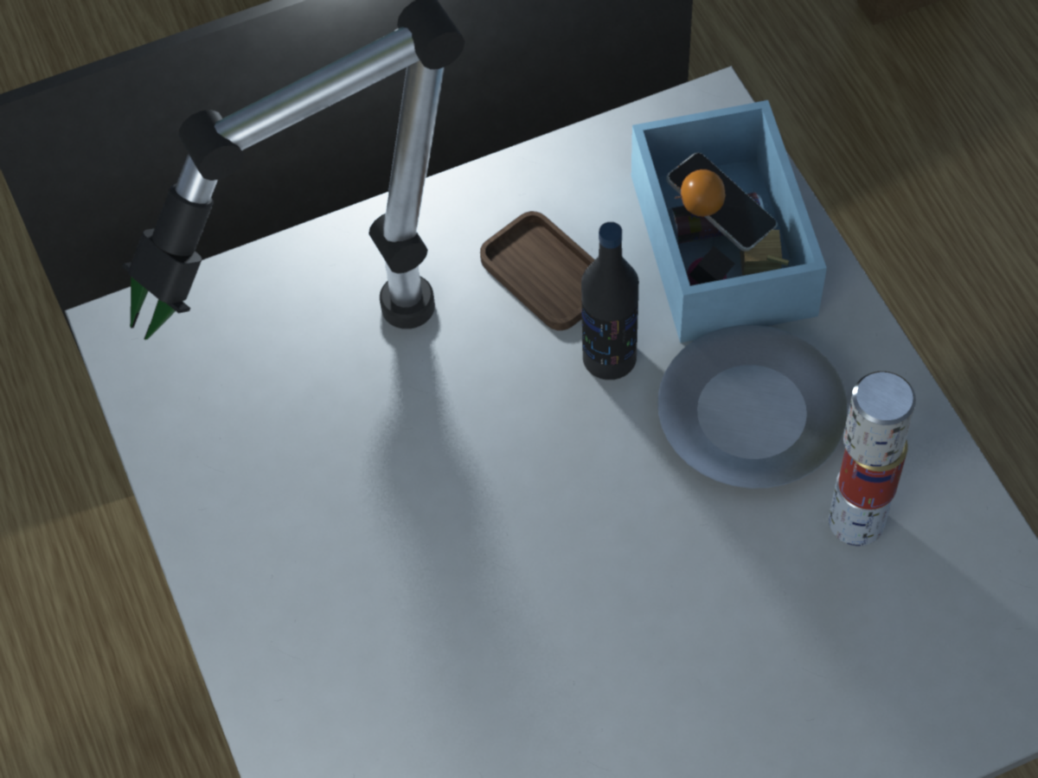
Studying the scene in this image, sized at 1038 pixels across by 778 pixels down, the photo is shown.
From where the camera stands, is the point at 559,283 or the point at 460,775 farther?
the point at 559,283

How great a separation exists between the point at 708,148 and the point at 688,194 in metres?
0.170

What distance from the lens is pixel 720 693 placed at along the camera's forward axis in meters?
2.460

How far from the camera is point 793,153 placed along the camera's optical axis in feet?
12.855

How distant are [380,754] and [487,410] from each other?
513 millimetres

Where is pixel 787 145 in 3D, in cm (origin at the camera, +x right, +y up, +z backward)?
(54.2, 49.1, -392.9)

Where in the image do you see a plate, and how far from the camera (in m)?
[752,406], 2.670 m

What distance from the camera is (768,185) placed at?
284.3 centimetres

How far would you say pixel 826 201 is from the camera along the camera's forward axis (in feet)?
12.642

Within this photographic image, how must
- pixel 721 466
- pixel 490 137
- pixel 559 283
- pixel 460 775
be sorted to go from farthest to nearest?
pixel 490 137
pixel 559 283
pixel 721 466
pixel 460 775

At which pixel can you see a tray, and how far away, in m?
(539, 268), 2.802 m

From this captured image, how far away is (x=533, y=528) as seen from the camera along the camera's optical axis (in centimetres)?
259.0

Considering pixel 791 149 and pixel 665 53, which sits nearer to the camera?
pixel 665 53

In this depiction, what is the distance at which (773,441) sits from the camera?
8.664 feet

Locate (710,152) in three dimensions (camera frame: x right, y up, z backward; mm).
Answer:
(281, 347, -2855)

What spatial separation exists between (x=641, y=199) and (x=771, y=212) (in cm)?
19.1

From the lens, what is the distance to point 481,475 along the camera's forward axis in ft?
8.642

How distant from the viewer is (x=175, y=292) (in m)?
2.445

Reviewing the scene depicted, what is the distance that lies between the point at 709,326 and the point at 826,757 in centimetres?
63.1
